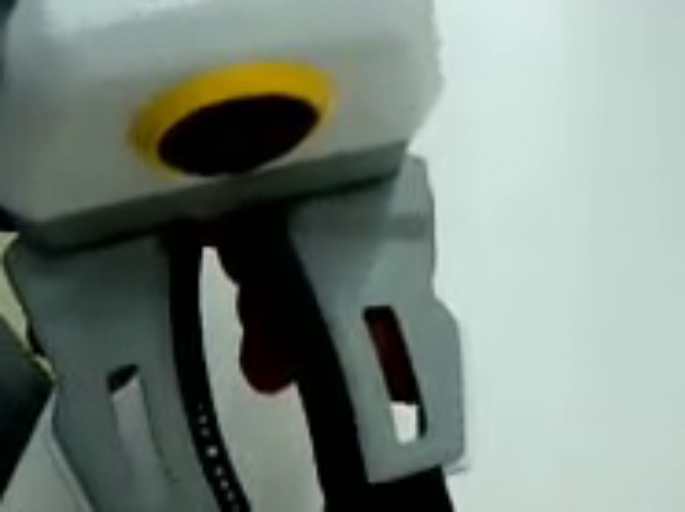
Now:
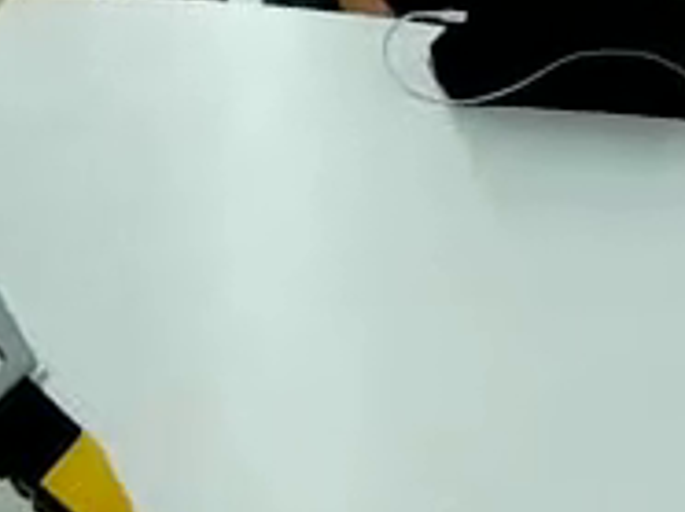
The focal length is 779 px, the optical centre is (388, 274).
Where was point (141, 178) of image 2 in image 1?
[508, 121]
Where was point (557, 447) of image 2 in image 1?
out of view
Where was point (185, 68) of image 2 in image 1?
[534, 17]
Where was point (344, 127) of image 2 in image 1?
out of view
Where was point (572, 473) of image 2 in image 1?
out of view
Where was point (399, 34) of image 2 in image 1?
out of view
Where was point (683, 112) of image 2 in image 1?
out of view
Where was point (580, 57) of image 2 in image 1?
out of view
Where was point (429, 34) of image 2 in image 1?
out of view
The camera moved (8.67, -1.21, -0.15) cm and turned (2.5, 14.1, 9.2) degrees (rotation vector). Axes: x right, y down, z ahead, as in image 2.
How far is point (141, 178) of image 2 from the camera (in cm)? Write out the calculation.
In image 1: (508, 121)
Lens distortion: too large to triangulate
Depth by eye ≈ 41.4 cm
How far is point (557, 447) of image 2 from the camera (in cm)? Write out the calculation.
In image 1: out of view, so can't triangulate
Depth by eye ≈ 33.0 cm
